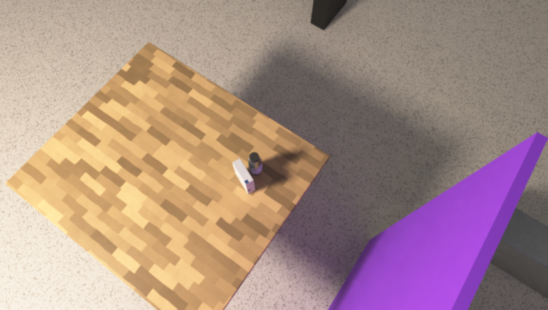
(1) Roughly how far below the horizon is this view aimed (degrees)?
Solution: Approximately 68°.
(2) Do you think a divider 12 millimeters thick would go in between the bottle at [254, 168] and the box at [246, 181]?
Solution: Yes.
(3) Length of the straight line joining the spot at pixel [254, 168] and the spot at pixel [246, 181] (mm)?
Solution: Approximately 68 millimeters.
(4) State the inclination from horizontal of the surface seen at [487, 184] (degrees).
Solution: Approximately 90°.
